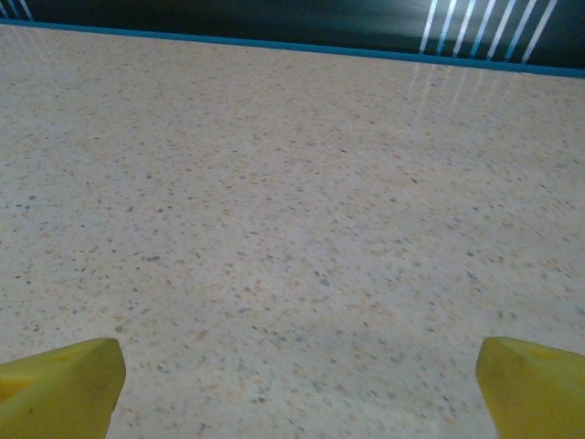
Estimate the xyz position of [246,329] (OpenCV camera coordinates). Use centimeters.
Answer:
(-2.4, 5.5, 18.4)

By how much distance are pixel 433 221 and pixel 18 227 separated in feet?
0.876

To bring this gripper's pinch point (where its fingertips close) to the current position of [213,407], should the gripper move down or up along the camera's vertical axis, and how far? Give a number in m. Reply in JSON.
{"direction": "down", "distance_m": 0.048}

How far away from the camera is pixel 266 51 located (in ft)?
1.265

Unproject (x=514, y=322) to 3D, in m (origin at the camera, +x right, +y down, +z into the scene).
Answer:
(0.116, 0.052, 0.186)

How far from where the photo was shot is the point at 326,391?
0.539 feet

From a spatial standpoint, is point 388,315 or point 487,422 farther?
point 388,315

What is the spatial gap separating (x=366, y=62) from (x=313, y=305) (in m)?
0.285

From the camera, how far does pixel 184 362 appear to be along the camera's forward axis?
0.566ft

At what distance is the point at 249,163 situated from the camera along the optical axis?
0.878 ft

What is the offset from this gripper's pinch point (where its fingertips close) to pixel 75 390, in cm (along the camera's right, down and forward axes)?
(-4.8, 0.1, -1.8)

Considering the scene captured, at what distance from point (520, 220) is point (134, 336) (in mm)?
242

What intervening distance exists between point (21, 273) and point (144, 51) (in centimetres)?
28.3

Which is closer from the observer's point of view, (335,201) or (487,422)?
(487,422)

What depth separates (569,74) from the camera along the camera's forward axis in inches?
14.49

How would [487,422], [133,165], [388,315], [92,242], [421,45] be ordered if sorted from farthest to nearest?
1. [421,45]
2. [133,165]
3. [92,242]
4. [388,315]
5. [487,422]

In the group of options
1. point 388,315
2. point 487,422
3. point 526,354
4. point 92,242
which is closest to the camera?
point 526,354

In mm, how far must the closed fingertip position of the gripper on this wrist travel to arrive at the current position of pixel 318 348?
89

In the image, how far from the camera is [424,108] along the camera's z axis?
12.44 inches

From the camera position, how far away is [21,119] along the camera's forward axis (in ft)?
1.000

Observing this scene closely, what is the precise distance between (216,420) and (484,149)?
26.4 cm

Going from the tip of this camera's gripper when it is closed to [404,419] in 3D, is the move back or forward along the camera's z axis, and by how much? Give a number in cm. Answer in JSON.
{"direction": "forward", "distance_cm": 6.4}

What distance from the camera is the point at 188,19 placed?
43.6 cm

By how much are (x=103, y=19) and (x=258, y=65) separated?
0.816ft

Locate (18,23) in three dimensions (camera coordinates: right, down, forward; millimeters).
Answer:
(-353, -256, 456)

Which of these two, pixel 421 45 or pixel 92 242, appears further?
pixel 421 45

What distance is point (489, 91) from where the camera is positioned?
1.101 feet
